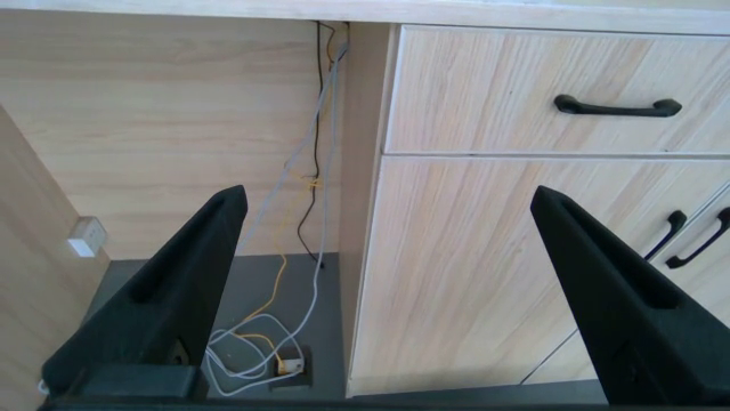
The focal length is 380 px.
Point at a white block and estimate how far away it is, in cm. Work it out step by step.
Location: (87, 239)
Edges: (77, 252), (97, 221)
Apparent size = sqrt((97 - 77)**2 + (252 - 221)**2) = 37 px
Real size ~ 9.9 cm
Depth = focal length * real size / apparent size = 380 * 9.9 / 37 = 101.7 cm
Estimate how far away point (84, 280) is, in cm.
110.8
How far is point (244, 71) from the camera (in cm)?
82.9
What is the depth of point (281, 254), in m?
1.289
